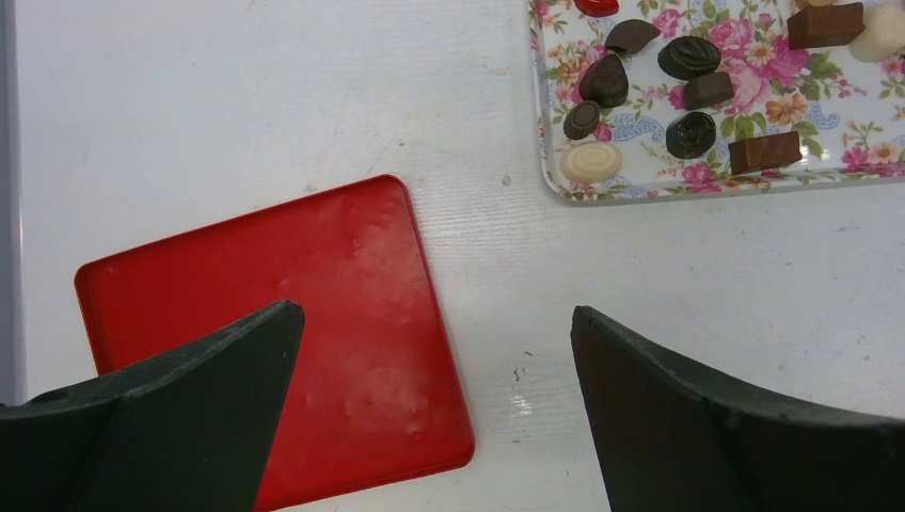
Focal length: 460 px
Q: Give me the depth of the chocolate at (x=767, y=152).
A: 281 millimetres
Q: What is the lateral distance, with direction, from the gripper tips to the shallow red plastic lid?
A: left: 83 millimetres
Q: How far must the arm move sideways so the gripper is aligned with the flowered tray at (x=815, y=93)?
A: right: 236 millimetres
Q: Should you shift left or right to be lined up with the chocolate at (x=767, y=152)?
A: right
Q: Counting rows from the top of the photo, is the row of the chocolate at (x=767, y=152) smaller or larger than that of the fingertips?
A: smaller
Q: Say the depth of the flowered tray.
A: 291 millimetres
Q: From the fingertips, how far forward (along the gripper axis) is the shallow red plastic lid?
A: 127 millimetres
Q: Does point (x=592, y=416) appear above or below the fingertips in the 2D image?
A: below
